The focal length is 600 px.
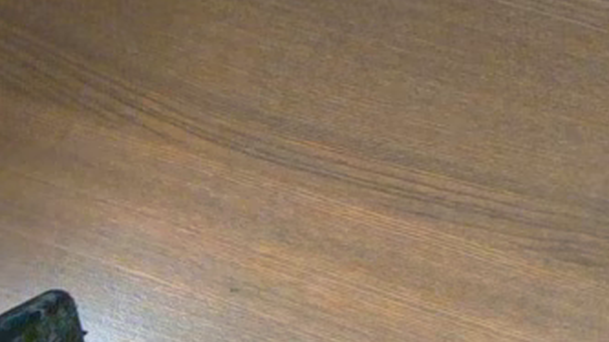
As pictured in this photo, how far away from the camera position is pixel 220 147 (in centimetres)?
46.2

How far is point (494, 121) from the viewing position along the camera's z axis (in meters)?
0.42

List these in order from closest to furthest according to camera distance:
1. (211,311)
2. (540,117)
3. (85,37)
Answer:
1. (540,117)
2. (211,311)
3. (85,37)

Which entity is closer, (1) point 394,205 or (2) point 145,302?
(1) point 394,205

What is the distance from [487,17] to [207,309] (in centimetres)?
30.0

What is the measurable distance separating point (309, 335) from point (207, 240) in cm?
10.2

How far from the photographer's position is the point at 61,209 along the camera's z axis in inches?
19.04

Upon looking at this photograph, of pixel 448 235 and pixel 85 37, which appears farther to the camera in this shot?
pixel 85 37

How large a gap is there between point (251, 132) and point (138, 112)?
9.3cm

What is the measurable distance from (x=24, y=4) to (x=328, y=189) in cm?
29.8

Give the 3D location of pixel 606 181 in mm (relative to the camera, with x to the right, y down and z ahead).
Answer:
(215, 9, 401)

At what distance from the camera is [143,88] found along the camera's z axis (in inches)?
18.89

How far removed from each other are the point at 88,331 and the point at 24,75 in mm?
208

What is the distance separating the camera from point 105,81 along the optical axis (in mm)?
487

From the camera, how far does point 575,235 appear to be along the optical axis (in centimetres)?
40.3

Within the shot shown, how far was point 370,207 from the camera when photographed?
17.10 inches

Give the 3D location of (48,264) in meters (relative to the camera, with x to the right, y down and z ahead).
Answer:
(-0.191, 0.069, 0.481)

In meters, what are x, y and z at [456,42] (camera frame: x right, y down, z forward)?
(0.115, -0.096, 0.433)

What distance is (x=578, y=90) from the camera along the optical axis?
1.347 feet

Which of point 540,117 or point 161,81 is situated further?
point 161,81

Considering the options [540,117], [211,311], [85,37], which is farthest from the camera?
[85,37]

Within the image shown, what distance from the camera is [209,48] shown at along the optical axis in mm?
472

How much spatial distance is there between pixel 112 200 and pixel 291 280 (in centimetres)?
15.2
